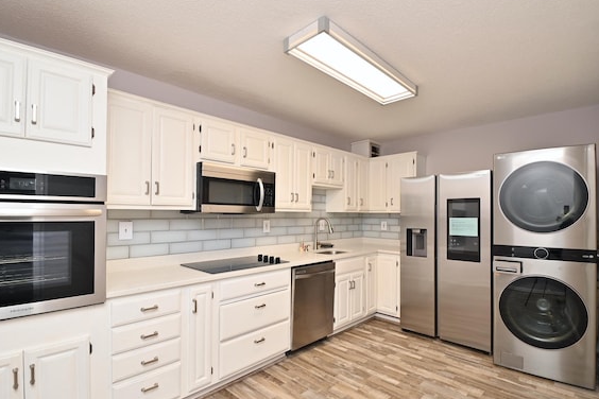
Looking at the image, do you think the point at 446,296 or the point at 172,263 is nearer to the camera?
the point at 172,263

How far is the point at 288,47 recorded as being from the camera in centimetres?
200

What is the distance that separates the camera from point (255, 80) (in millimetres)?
2652

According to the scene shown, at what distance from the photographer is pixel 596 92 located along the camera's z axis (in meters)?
2.84

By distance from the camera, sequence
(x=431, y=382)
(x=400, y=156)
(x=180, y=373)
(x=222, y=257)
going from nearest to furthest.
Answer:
(x=180, y=373)
(x=431, y=382)
(x=222, y=257)
(x=400, y=156)

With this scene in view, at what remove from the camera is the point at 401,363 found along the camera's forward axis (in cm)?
289

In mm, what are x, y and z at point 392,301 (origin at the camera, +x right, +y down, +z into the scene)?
(1161, 1282, 3914)

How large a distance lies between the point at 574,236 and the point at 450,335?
150cm

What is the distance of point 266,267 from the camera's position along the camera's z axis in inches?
107

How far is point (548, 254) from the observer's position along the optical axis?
2619 millimetres

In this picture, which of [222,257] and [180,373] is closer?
[180,373]

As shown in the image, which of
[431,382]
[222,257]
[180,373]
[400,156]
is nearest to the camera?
[180,373]

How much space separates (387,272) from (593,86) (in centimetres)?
269

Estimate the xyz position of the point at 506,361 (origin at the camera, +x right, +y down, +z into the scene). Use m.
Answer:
(1.85, 1.45, 2.80)

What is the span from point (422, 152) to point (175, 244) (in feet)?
11.1

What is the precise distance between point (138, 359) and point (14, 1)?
7.05ft

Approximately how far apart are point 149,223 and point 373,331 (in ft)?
8.91

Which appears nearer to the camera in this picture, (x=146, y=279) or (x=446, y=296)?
(x=146, y=279)

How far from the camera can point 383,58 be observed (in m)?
2.27

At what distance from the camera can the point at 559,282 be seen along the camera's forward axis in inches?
102

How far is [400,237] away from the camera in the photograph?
12.1 ft

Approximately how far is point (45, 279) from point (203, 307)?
3.20 feet

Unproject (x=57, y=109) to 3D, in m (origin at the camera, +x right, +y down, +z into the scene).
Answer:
(-1.31, -0.48, 1.70)
